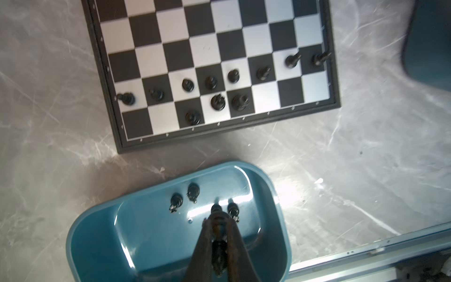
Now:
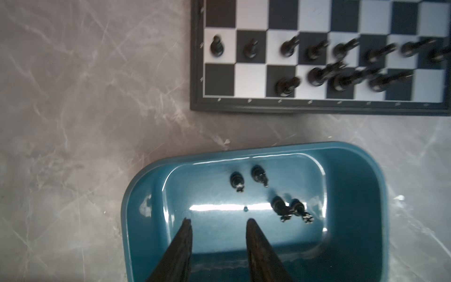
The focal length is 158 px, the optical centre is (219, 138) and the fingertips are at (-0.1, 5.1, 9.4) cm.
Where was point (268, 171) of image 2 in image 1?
[202, 186]
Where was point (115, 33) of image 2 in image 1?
[43, 101]
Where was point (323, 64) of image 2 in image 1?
[222, 89]
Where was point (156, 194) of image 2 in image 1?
[109, 228]
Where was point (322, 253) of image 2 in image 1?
[262, 241]
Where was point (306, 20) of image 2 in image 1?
[199, 57]
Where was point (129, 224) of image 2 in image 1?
[79, 263]
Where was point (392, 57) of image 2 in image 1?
[279, 70]
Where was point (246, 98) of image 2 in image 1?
[164, 133]
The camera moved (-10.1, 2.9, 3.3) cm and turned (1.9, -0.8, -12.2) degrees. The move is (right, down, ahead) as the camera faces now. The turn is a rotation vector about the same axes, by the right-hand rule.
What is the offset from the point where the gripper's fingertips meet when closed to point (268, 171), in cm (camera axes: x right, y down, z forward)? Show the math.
Same point in image 1: (202, 186)
Lens distortion: small
Corrected for the turn = (202, 186) rotated by (-1.9, 0.8, 12.2) degrees = (194, 187)
Shift in x = 194 - 268 = -74 px
Pixels from centre = 194 - 219 = -25 px
Depth = (focal length * move right - pixels from centre * move ahead) / shift = (158 * (-10.1) - (-25) * 3.3) / (-74) = (-1595.8 - (-82.5)) / (-74) = -1513.3 / (-74) = 20.4 cm
Right of the camera: about 6.3 cm
Down from the camera: about 4.1 cm
Offset = (right, down, depth) - fingertips = (6.3, 4.1, 20.4) - (-0.1, 5.1, 9.4) = (6.4, -1.0, 11.0) cm
Would closing now pinch that exact spot? no
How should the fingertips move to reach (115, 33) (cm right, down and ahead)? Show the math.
Same point in image 1: (43, 101)
Lens distortion: small
Corrected for the turn = (43, 101) rotated by (-1.9, 0.8, 12.2) degrees = (61, 72)
Shift in x = 61 - 115 = -54 px
Pixels from centre = 61 - 219 = -158 px
Depth = (focal length * move right - pixels from centre * move ahead) / shift = (158 * (-10.1) - (-158) * 3.3) / (-54) = (-1595.8 - (-521.4)) / (-54) = -1074.4 / (-54) = 19.9 cm
Right of the camera: about -13.1 cm
Down from the camera: about -12.3 cm
Offset = (right, down, depth) - fingertips = (-13.1, -12.3, 19.9) - (-0.1, 5.1, 9.4) = (-13.0, -17.4, 10.5) cm
Would closing now pinch that exact spot? no
